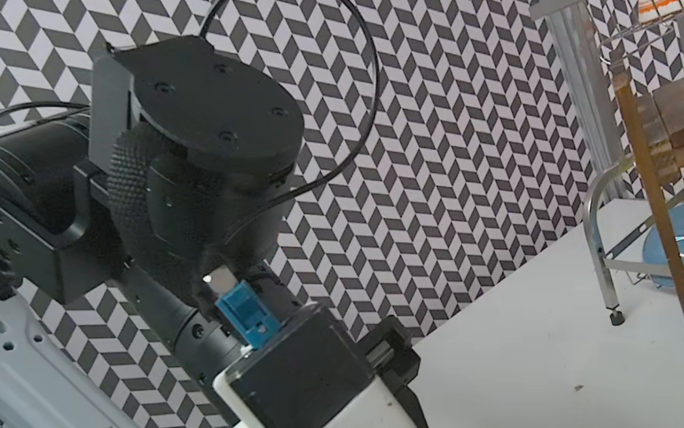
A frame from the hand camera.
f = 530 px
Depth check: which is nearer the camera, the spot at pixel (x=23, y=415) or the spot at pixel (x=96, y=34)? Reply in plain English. The spot at pixel (x=23, y=415) is nearer.
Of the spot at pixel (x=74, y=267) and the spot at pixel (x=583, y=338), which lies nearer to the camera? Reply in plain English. The closer one is the spot at pixel (x=74, y=267).
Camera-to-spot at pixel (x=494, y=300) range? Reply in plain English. Looks like 70.8 cm.
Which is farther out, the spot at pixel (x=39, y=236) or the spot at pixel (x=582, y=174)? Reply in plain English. The spot at pixel (x=582, y=174) is deeper.
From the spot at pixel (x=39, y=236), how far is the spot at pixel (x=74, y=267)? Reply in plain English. Looks like 1.8 cm.
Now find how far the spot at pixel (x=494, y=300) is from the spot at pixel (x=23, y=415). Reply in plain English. I'd say 52.5 cm.
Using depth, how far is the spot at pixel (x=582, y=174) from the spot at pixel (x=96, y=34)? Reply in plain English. It's about 75.3 cm.
